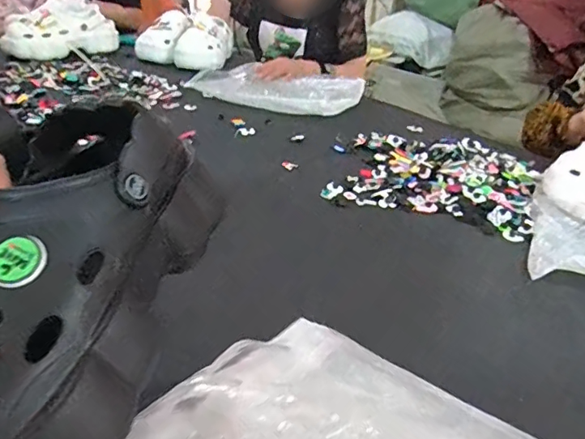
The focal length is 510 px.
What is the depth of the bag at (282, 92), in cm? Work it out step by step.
Endpoints: (192, 77), (359, 103)
Real span ≈ 38.2 cm
Span in pixels = sqrt((359 - 192)^2 + (103 - 77)^2) = 169 px
Distance = focal length * real span / span in pixels = 510 * 38.2 / 169 = 115.3 cm
